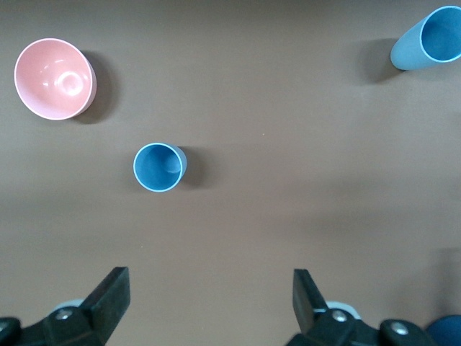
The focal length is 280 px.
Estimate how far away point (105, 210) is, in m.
0.566
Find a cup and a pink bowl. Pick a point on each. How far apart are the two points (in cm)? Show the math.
Cup: at (160, 162), depth ≈ 53.7 cm
Pink bowl: at (55, 78), depth ≈ 51.3 cm
Gap across the image ≈ 24.7 cm
Depth gap = 53.7 - 51.3 = 2.4 cm
Total distance = sqrt(gap across the image^2 + depth gap^2) = sqrt(24.7^2 + 2.4^2) = 24.8 cm
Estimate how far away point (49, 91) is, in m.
0.513
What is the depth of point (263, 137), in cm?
53.7
